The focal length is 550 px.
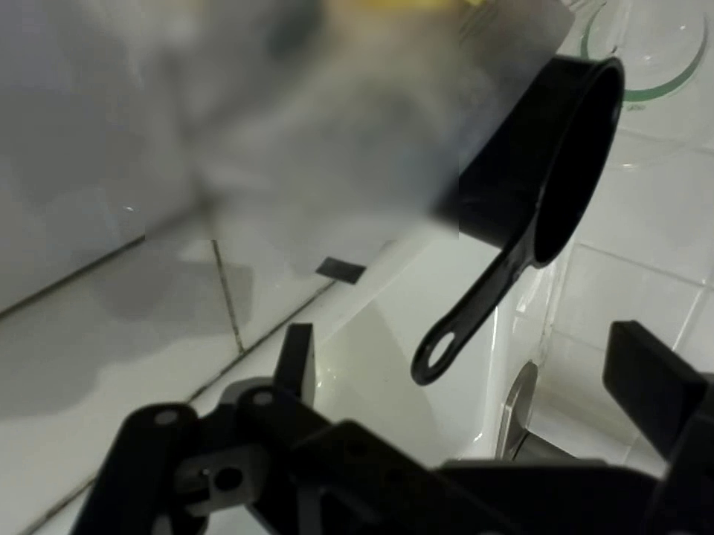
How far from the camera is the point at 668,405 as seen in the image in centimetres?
12.8

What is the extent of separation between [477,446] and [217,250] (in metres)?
0.473

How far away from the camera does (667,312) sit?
0.486m

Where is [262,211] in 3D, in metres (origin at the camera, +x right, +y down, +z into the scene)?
(-0.028, -0.017, 0.160)

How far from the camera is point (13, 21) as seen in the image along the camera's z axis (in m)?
0.096

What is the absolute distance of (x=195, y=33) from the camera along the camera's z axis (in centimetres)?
12.4

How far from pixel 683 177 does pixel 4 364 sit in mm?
458

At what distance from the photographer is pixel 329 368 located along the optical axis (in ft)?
2.005

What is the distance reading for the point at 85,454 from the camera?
142 mm

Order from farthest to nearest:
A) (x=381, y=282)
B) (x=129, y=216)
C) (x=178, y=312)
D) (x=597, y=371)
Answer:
(x=597, y=371), (x=381, y=282), (x=178, y=312), (x=129, y=216)

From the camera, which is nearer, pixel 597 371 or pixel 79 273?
pixel 79 273

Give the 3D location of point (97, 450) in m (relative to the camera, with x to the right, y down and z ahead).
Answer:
(-0.069, 0.049, 0.145)

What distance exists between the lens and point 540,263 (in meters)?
0.209

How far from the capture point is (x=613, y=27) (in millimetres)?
368

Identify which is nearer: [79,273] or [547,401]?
[79,273]

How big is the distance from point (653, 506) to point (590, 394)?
22.06 inches

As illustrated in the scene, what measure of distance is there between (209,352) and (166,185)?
0.057 m

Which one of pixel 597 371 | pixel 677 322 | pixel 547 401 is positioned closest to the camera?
pixel 677 322

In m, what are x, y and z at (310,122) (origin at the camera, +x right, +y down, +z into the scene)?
(-0.014, -0.043, 0.162)

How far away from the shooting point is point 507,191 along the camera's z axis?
0.177 metres

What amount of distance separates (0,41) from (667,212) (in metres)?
0.469

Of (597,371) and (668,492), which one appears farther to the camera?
(597,371)
